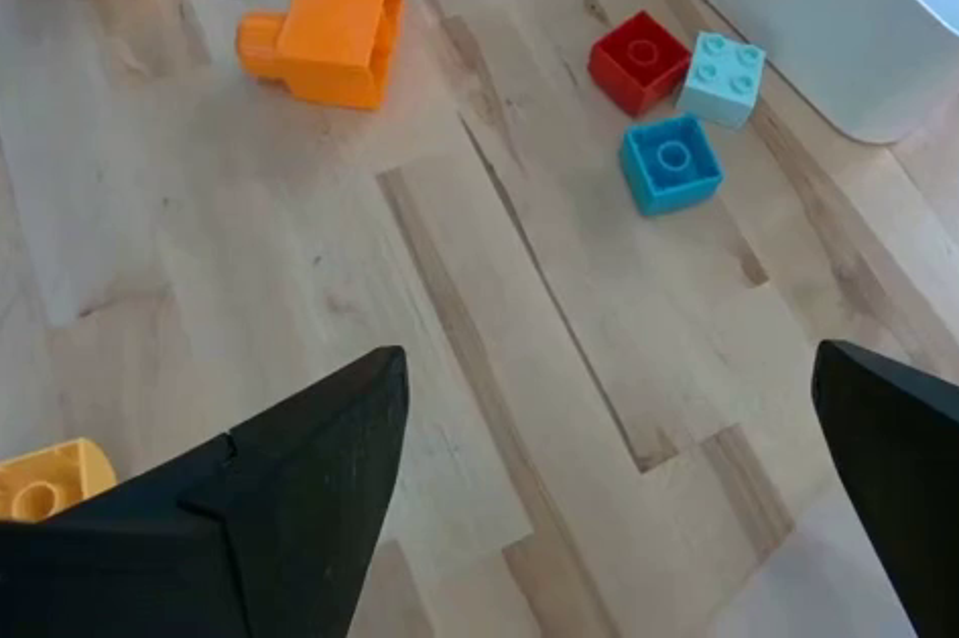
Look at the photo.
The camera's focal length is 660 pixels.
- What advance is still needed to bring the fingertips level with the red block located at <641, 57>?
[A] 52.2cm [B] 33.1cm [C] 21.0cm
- C
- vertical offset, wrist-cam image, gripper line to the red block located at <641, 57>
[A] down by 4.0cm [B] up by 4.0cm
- B
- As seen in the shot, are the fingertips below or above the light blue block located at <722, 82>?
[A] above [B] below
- B
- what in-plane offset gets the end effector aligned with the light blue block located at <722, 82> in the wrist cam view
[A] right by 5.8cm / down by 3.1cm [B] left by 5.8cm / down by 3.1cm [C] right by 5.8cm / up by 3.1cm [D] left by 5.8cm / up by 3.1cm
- C
